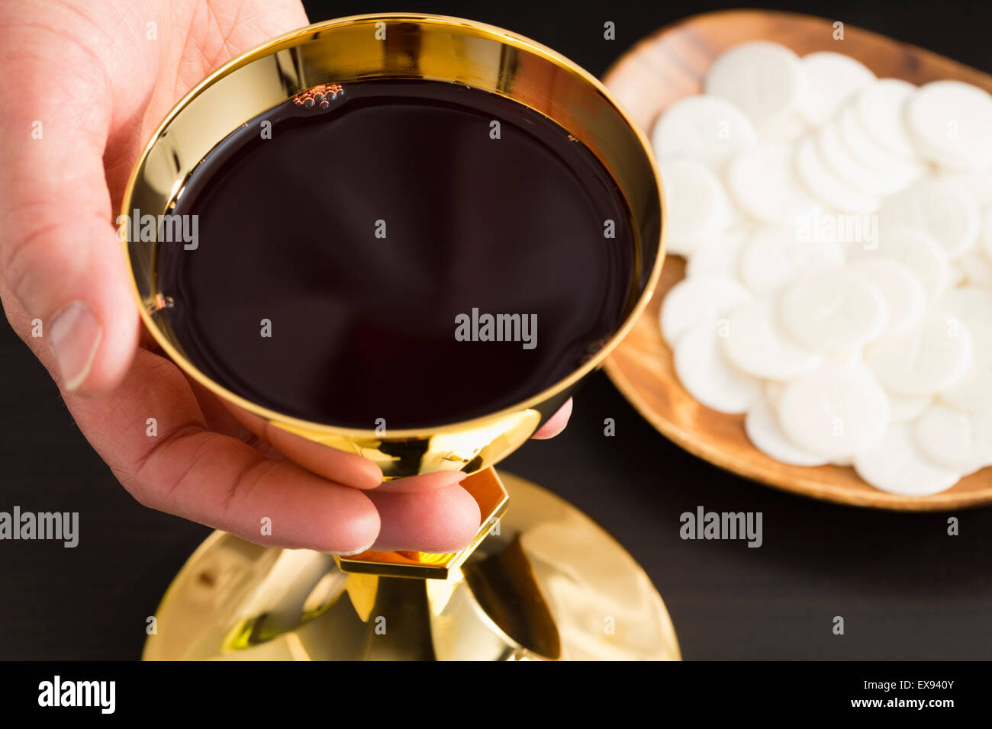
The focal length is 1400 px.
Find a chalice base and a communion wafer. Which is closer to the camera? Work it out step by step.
Chalice base: at (425, 619), depth ≈ 35.0 cm
Communion wafer: at (834, 411), depth ≈ 39.7 cm
Comparison: 35.0 < 39.7
Answer: chalice base
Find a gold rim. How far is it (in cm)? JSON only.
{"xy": [433, 429], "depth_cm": 25.1}
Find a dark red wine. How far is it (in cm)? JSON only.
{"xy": [395, 255], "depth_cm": 29.3}
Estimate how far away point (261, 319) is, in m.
0.285
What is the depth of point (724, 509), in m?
0.400
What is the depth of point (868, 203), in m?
0.449
